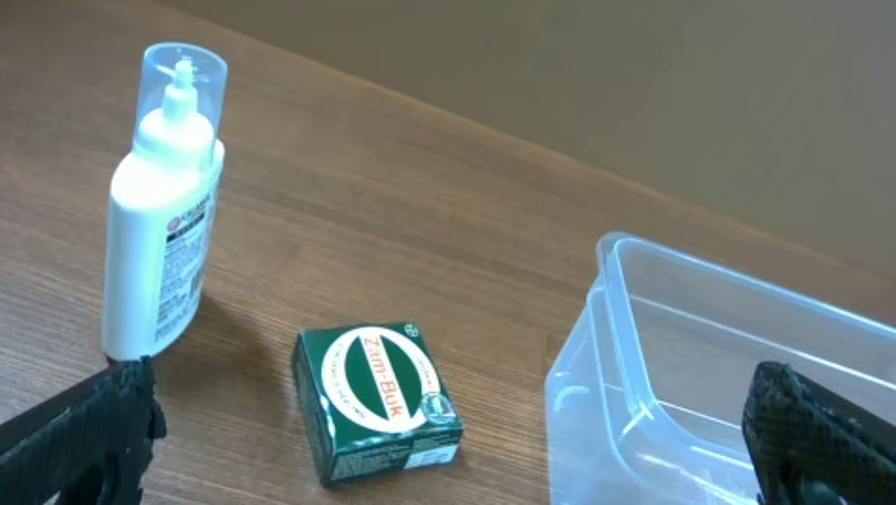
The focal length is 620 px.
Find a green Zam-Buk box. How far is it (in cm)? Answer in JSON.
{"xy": [384, 422], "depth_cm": 25.9}
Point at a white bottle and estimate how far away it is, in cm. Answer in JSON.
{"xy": [165, 176], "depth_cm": 22.9}
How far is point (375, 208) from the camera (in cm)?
43.7
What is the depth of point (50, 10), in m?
0.52
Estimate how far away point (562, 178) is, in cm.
58.8
